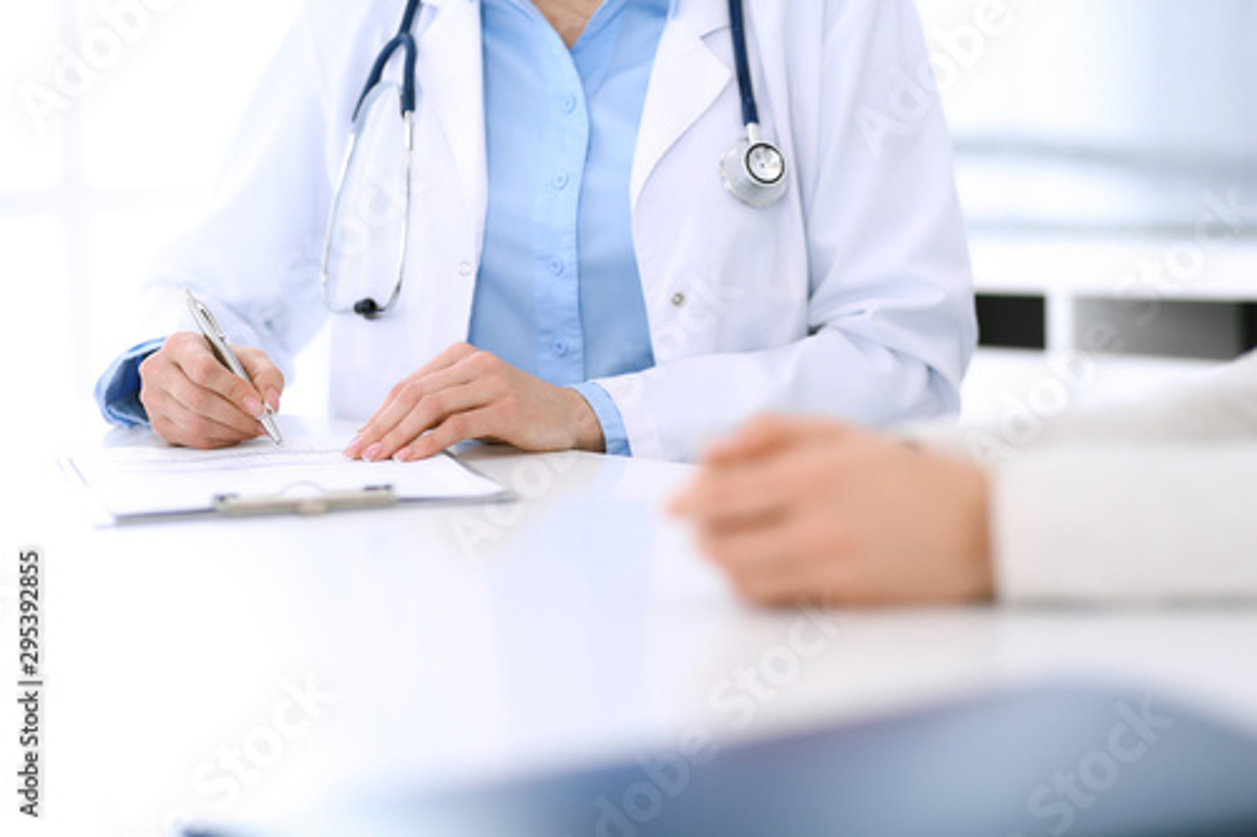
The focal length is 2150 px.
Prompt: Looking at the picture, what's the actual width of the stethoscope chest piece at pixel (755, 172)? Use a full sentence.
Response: In reality, the stethoscope chest piece at pixel (755, 172) is 0.05 m wide.

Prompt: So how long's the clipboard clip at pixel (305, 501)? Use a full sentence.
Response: The longest side of the clipboard clip at pixel (305, 501) is approximately 0.11 m.

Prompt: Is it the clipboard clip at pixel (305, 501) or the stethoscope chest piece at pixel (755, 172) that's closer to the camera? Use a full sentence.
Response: Between the clipboard clip at pixel (305, 501) and the stethoscope chest piece at pixel (755, 172), the lens is nearest to the clipboard clip.

